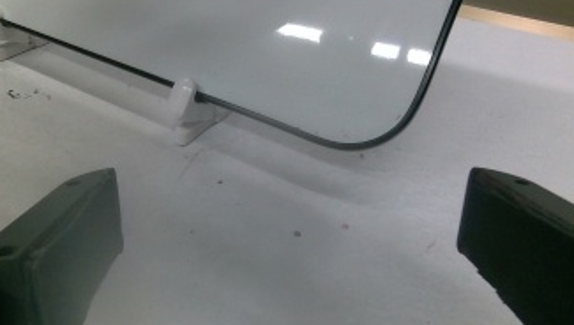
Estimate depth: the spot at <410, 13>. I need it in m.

0.163

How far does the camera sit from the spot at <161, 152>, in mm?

198

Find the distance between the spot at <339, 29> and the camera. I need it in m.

0.171

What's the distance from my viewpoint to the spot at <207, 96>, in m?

0.189

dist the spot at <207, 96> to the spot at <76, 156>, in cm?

7.6

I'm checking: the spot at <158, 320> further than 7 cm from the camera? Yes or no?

yes

